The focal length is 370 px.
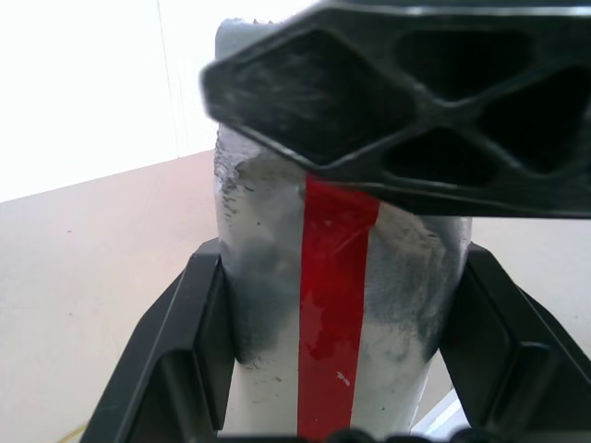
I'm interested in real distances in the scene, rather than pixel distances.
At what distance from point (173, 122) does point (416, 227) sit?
1.956ft

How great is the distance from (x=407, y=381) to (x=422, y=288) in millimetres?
26

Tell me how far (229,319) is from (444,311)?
0.044 m

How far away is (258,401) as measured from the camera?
8.4 centimetres

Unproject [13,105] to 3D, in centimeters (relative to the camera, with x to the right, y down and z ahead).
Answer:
(-34.3, -14.3, 43.4)

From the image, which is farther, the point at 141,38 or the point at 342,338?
the point at 141,38

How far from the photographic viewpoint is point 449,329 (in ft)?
0.255

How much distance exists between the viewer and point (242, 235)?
65 millimetres

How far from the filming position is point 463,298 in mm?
72

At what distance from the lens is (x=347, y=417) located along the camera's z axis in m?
0.080

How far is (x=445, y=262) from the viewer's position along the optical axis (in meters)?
0.064

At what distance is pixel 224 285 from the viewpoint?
0.074 meters

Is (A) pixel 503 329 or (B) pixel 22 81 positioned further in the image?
(B) pixel 22 81

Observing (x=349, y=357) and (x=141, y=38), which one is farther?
(x=141, y=38)

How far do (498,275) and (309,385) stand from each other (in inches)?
1.72

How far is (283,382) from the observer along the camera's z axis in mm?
77

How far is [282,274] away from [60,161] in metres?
0.536

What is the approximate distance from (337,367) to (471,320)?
2.7 centimetres

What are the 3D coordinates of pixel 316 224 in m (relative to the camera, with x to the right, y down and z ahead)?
(0.003, 0.000, 0.059)

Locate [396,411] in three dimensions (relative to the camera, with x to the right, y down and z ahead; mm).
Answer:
(23, 43, 82)

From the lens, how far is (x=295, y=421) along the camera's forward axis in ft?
0.269
